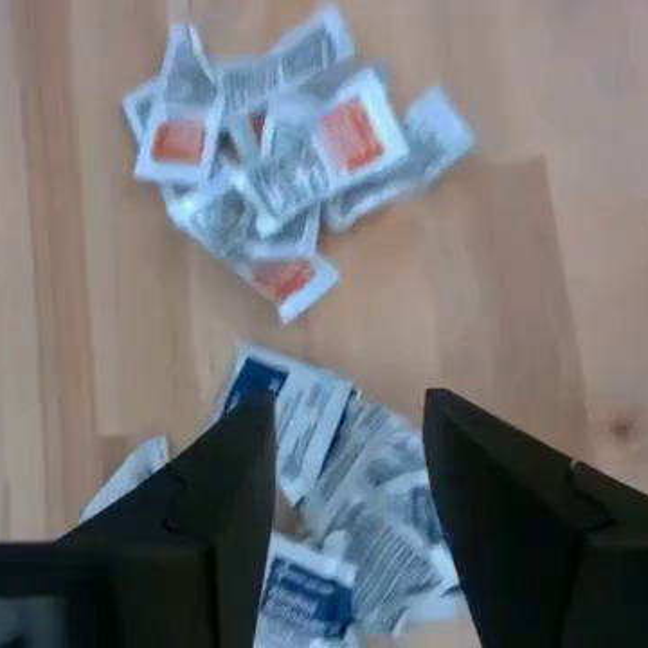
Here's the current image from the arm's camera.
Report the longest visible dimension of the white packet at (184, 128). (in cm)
5.2

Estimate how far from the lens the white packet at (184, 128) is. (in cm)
22.4

